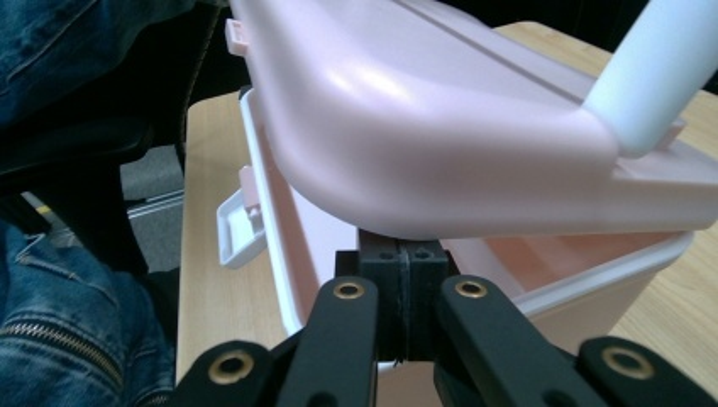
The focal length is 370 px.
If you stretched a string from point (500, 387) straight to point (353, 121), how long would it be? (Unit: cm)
5.1cm.

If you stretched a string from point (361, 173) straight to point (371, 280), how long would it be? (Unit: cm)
2.3cm.

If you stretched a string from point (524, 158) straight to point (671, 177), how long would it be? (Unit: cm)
4.7cm.

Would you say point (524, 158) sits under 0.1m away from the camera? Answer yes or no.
Yes.

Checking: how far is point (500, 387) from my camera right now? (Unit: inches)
1.9in.

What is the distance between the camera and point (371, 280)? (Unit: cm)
7.8cm.

